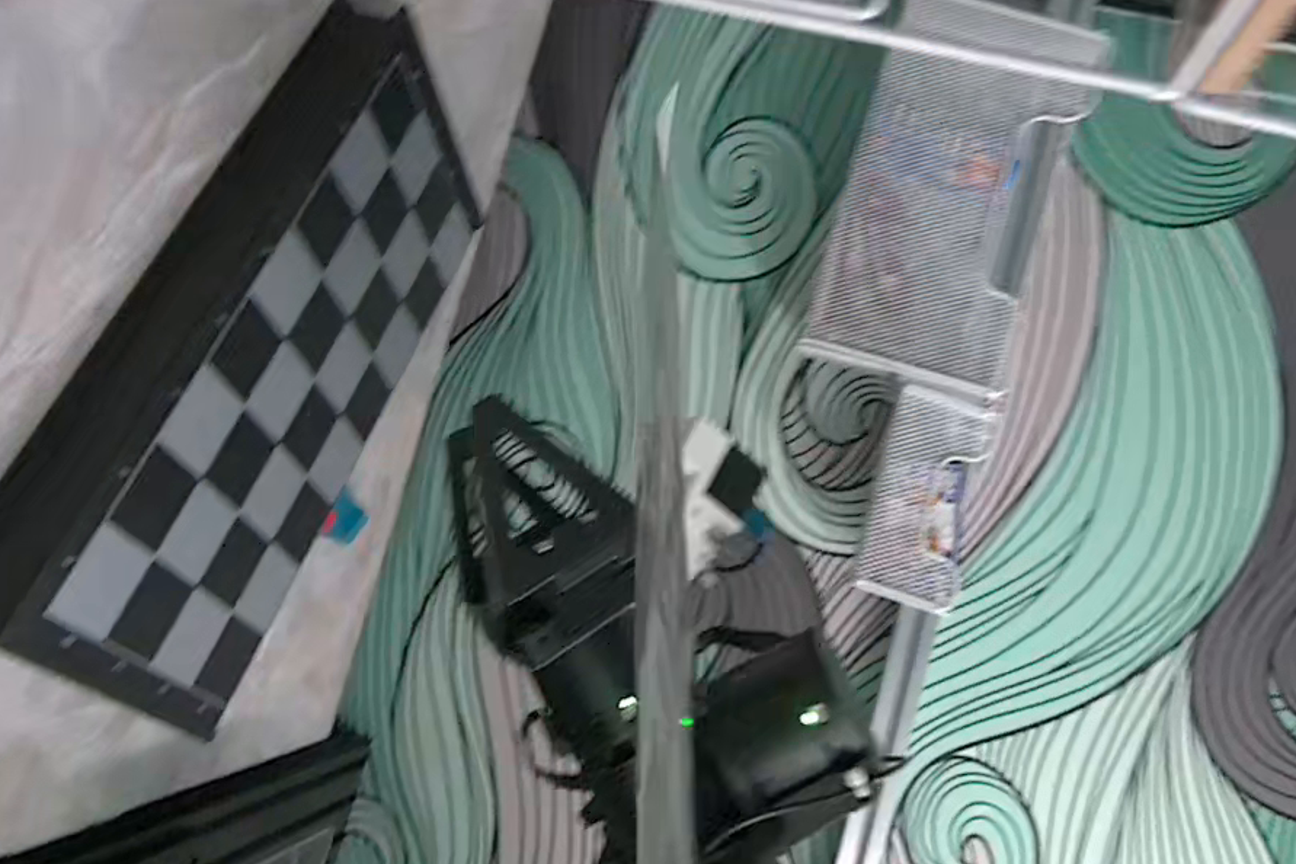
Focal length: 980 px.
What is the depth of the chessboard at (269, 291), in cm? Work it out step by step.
Real span ≈ 35.3 cm
Endpoints: (61, 676), (411, 31)
Span in the image = √((411 - 61)² + (676 - 31)²) = 734 px
Depth = focal length × real span / span in the image = 980 × 35.3 / 734 = 47.1 cm
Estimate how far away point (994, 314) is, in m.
0.728
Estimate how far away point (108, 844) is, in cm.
53.7
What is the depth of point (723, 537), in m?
0.477
